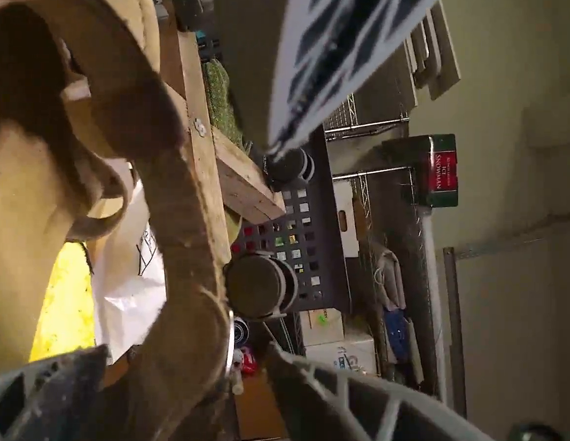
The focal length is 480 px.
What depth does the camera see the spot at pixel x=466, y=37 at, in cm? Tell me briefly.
Measured from the camera, the spot at pixel x=466, y=37 is 258.8 cm away.
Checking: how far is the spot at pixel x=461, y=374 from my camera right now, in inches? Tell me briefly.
Relative to the camera, the spot at pixel x=461, y=374 sits at a depth of 105.5 in.
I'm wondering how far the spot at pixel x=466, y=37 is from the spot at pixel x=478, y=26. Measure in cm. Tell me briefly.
From the spot at pixel x=478, y=26 to the spot at pixel x=466, y=37 it is 9.5 cm.
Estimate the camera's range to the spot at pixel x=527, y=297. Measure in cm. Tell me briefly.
From the viewpoint of this photo, the spot at pixel x=527, y=297 is 275.4 cm away.
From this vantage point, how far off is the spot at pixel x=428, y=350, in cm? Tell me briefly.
Measured from the camera, the spot at pixel x=428, y=350 is 236.6 cm away.
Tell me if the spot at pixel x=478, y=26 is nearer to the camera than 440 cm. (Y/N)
Y
